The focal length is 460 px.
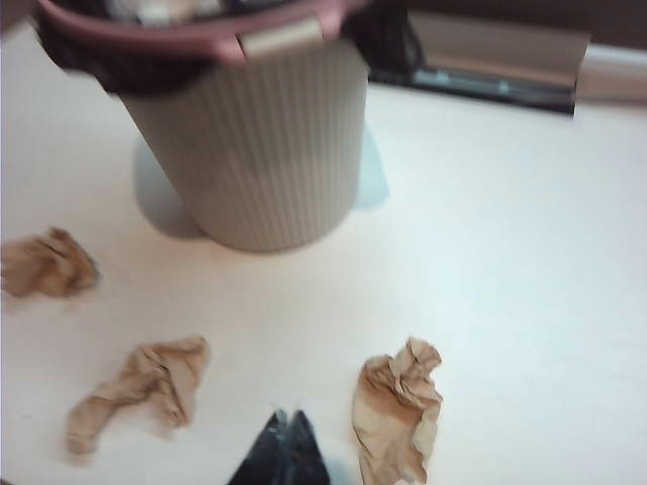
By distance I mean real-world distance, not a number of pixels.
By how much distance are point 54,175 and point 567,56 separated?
2.171 feet

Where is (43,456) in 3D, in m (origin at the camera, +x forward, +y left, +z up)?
(0.362, 0.225, -0.170)

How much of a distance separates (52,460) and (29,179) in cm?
34.7

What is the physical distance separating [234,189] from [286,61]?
0.415 ft

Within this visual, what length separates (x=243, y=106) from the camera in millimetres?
302

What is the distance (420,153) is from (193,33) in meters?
0.349

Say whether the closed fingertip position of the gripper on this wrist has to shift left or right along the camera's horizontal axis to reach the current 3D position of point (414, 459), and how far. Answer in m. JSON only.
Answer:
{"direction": "right", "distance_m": 0.070}

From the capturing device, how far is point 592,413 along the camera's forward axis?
357 millimetres

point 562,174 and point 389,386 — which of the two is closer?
point 389,386

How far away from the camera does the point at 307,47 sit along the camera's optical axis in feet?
0.923

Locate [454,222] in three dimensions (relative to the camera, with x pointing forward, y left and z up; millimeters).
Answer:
(479, -130, 19)

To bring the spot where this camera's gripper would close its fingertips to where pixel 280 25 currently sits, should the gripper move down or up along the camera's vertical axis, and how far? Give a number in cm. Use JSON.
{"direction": "up", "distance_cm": 15.5}

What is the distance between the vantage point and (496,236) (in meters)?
0.465

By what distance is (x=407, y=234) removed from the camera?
0.473 m

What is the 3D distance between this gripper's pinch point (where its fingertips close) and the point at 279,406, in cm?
29.8

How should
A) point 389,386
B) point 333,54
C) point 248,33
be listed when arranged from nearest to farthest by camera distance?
point 248,33
point 333,54
point 389,386

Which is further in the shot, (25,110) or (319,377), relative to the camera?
(25,110)

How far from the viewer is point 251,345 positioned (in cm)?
40.9

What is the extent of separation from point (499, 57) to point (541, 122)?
12.7 cm

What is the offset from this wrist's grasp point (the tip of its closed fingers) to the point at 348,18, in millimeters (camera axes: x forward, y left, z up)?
(178, -20, 169)

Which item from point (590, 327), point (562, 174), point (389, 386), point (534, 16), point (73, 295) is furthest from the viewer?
point (534, 16)

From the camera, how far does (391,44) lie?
0.304 m

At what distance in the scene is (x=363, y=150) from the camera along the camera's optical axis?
1.817 ft

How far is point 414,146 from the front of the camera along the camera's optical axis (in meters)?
0.553

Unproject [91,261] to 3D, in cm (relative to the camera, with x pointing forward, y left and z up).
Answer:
(44.9, 23.1, -2.0)

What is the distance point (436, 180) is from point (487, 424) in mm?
264

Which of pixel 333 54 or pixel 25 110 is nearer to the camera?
pixel 333 54
